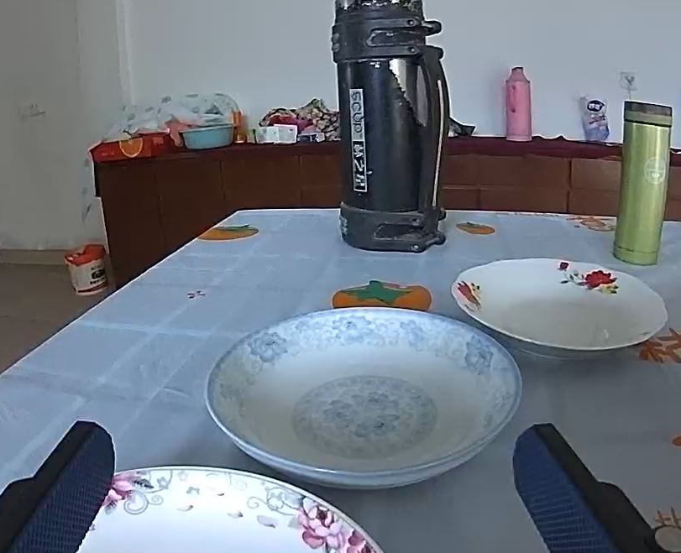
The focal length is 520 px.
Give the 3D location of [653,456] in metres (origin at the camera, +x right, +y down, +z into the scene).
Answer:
(0.175, 0.098, 0.235)

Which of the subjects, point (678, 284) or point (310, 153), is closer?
point (678, 284)

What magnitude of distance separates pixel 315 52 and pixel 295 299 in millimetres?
2386

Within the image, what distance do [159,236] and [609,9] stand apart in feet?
8.669

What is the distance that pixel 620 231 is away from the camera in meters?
0.542

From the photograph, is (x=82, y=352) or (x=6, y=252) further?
(x=6, y=252)

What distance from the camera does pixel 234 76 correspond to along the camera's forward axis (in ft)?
8.784

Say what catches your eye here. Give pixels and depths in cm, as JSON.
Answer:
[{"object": "wooden sideboard", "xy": [221, 182], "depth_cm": 245.5}, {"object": "black thermos", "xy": [390, 116], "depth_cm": 55.2}, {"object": "blue-patterned plate", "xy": [362, 395], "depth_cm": 30.9}, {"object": "red-flowered white plate", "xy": [557, 305], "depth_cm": 43.0}]

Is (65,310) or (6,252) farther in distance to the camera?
(6,252)

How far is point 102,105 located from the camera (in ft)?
9.287

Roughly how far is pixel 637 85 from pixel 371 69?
92.28 inches

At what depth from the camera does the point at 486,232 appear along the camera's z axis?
0.661 meters

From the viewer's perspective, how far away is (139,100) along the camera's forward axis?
2.841m

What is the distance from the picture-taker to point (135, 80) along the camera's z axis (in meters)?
2.812

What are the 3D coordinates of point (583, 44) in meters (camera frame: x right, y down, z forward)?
(1.229, -1.160, 2.200)

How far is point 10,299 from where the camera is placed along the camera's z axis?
2745 mm

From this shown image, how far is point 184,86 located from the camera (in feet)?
9.048

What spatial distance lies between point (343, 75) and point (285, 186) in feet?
6.106
